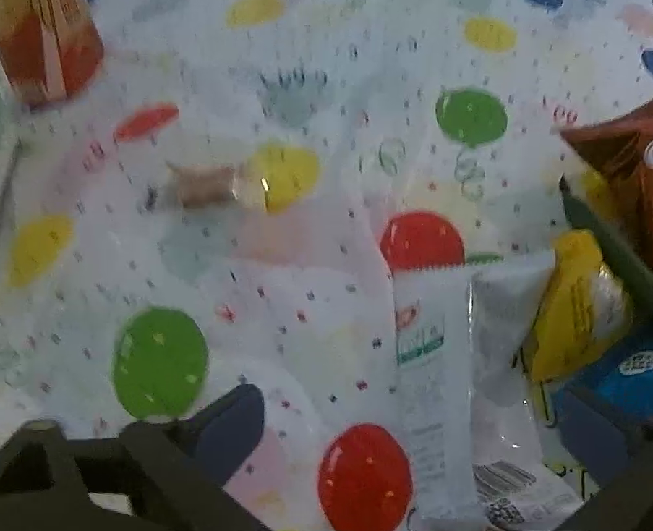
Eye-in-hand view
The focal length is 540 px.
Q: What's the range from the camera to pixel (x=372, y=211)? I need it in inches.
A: Roughly 9.8 inches.
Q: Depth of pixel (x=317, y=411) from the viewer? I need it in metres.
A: Depth: 0.202 metres.
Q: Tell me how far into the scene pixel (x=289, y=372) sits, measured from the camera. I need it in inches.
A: Its depth is about 8.3 inches.
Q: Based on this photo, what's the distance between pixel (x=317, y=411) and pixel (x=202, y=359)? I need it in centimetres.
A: Just about 5.2 centimetres.
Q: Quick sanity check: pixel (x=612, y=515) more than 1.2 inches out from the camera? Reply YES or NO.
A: YES
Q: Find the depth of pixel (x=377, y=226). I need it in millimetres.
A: It's about 245 millimetres away.
